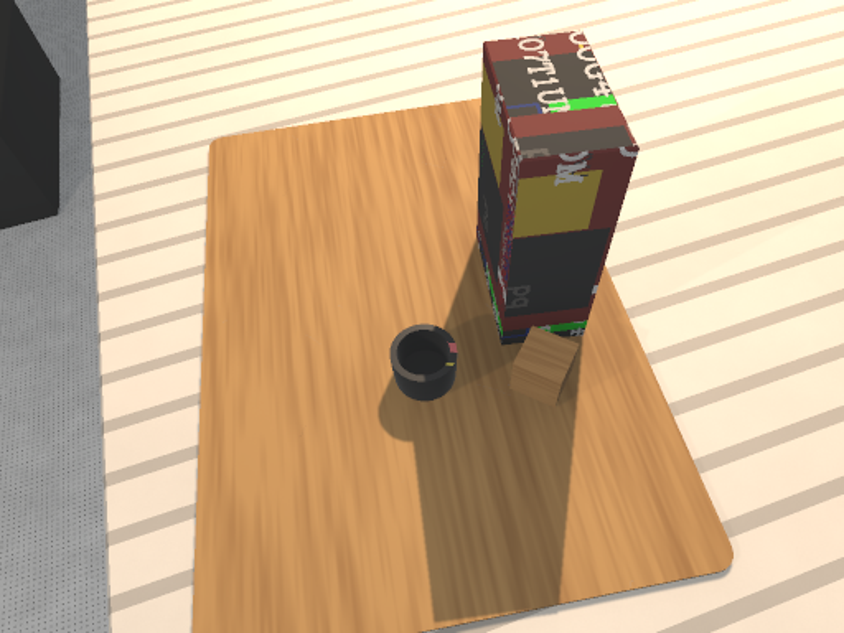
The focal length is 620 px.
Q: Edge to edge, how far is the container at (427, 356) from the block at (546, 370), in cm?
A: 2.5
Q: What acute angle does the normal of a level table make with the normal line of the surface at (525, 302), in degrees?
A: 90
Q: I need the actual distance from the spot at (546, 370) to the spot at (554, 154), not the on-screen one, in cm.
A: 9.8
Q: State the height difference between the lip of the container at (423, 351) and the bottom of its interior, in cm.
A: 1.7
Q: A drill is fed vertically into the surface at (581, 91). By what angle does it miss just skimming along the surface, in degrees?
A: 90
